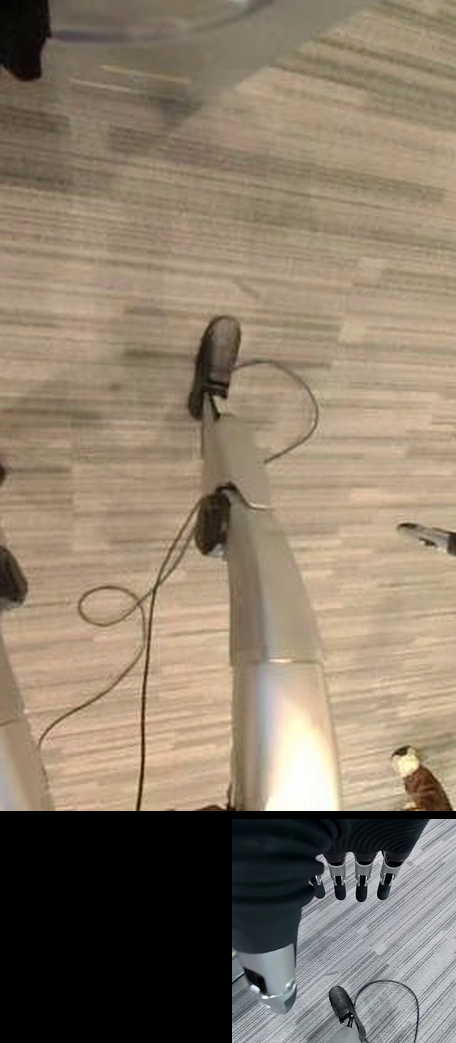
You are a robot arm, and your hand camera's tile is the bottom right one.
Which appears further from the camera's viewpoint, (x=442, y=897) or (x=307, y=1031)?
(x=442, y=897)

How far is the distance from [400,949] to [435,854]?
565 millimetres

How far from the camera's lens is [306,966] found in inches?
22.52

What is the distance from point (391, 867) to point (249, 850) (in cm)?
11.1

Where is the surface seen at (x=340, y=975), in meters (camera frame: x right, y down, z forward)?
(-0.014, 0.165, 0.543)

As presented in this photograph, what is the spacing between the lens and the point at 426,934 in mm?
576

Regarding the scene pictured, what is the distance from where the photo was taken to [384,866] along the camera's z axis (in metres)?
0.128

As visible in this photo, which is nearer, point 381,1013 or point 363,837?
point 363,837

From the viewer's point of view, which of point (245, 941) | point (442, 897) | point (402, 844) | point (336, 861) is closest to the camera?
point (245, 941)

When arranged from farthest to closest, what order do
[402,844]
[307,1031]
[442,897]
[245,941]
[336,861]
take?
[442,897], [307,1031], [336,861], [402,844], [245,941]

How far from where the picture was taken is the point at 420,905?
0.634 m

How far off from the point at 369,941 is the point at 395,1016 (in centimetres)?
27.6

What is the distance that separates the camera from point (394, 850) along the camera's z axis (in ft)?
0.304

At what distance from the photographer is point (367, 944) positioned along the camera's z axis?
583mm

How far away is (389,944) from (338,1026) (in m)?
0.343

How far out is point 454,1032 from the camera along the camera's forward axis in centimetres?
43.2

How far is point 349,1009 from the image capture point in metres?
0.464

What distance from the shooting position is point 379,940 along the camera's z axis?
586 mm

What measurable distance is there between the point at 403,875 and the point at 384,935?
0.339 meters

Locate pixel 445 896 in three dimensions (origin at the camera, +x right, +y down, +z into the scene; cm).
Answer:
(44.9, -15.5, 64.2)

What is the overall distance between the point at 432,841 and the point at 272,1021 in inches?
43.93

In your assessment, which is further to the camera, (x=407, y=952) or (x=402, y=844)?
(x=407, y=952)

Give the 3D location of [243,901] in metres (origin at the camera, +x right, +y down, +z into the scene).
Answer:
(-0.032, -0.009, 0.049)
